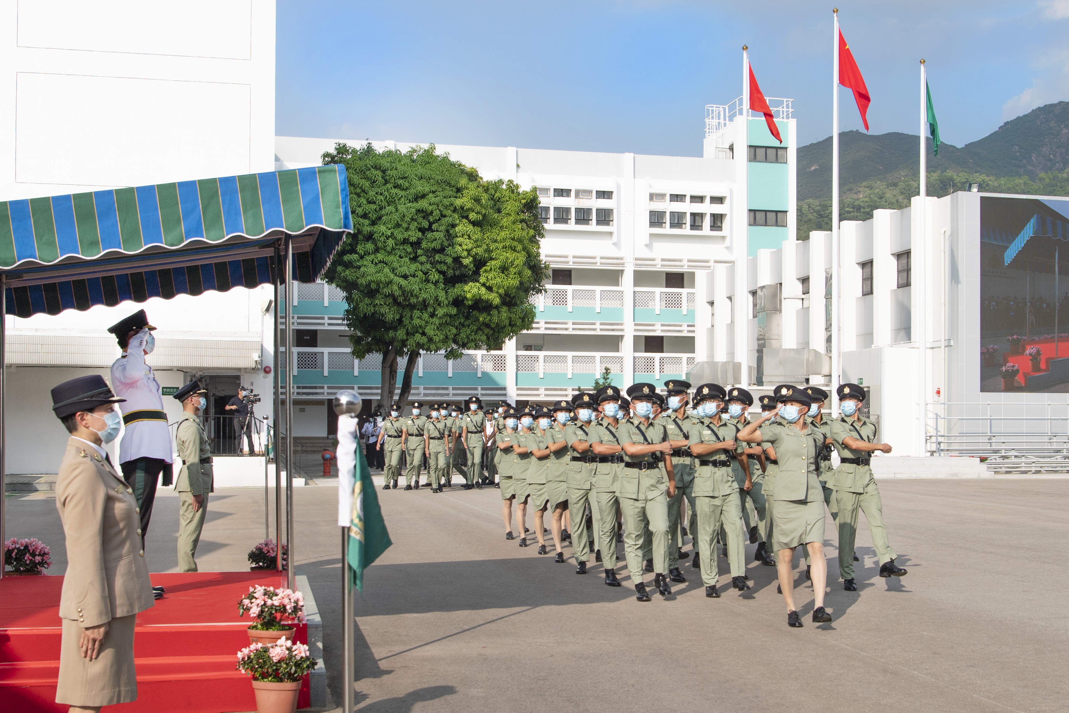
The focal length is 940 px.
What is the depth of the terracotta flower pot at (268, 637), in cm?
578.1
